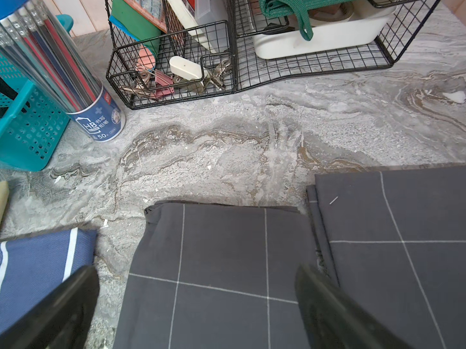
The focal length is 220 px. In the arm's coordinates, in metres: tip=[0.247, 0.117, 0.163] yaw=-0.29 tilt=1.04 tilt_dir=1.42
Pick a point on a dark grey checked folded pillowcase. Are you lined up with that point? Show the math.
Dark grey checked folded pillowcase: pixel (220, 263)
Going straight down, the gripper lands at: (237, 289)
Offset right in the image ≈ -0.016 m
Offset up in the image ≈ 0.021 m
Image right, in the arm's axes = (cos(yaw), sin(yaw)) = (cos(-0.29), sin(-0.29)) = (0.958, -0.286)
Image up, in the arm's axes = (-sin(yaw), cos(yaw)) = (0.286, 0.958)
Move = offset right × image right + offset up × image up = -0.016 × (0.958, -0.286) + 0.021 × (0.286, 0.958) = (-0.009, 0.025) m
Goal = tip + move = (0.247, 0.117) + (-0.009, 0.025) = (0.238, 0.142) m
Length of the move = √((-0.009)² + 0.025²) = 0.027 m
Lined up (within 0.02 m)? 0.027 ≥ 0.02, so no
